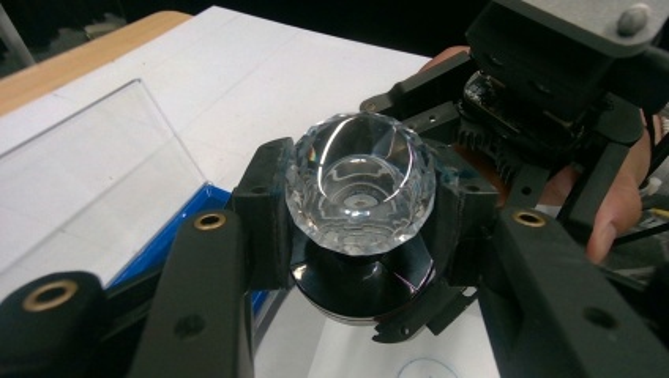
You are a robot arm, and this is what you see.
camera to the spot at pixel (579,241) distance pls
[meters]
0.114 m

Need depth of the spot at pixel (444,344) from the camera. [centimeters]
20.1 cm

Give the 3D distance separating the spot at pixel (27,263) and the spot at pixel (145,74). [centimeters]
24.1 cm

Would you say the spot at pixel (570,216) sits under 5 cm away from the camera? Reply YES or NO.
NO

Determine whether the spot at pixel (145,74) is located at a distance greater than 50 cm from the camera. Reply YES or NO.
NO

